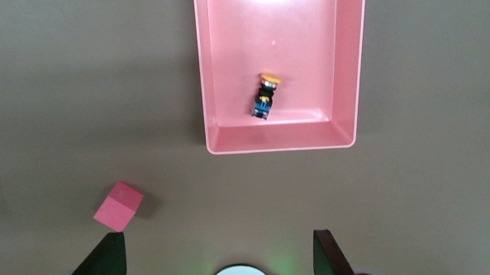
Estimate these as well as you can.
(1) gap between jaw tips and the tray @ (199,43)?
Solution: 0.349 m.
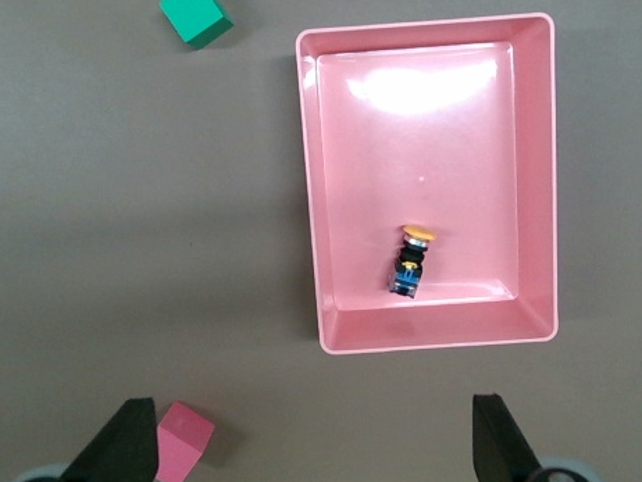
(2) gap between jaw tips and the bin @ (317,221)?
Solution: 0.397 m.
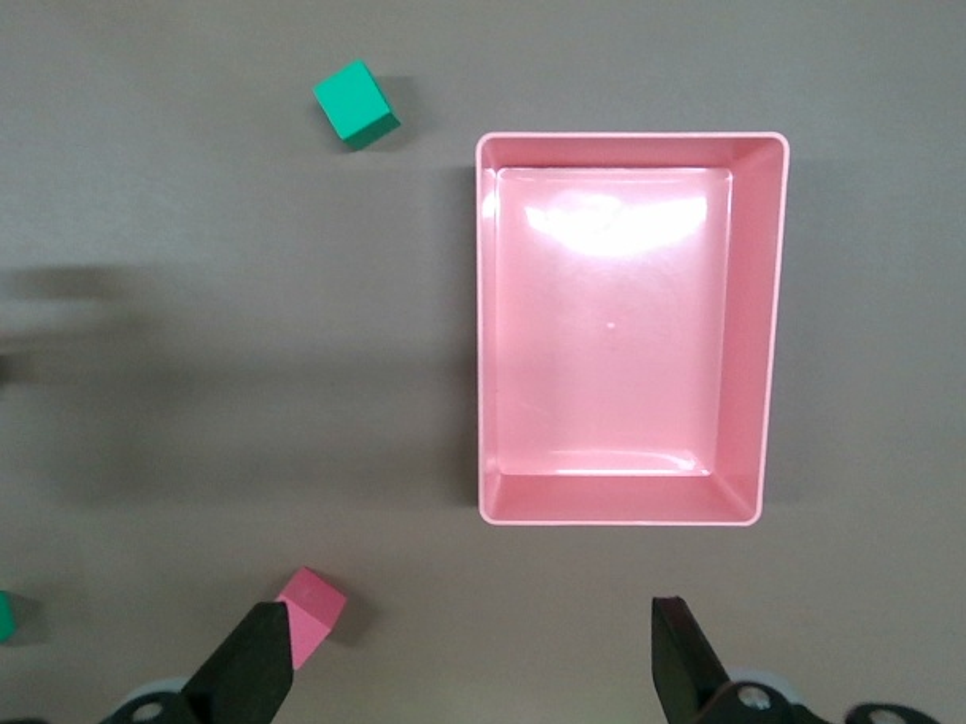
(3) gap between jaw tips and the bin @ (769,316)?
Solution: 0.415 m.
